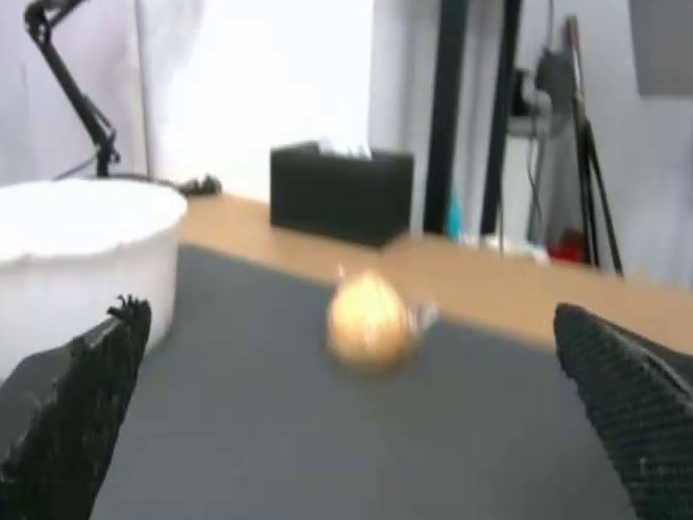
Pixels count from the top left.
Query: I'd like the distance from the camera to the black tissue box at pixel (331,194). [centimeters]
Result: 74.5 centimeters
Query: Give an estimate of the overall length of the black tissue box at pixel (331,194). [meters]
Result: 0.225 meters
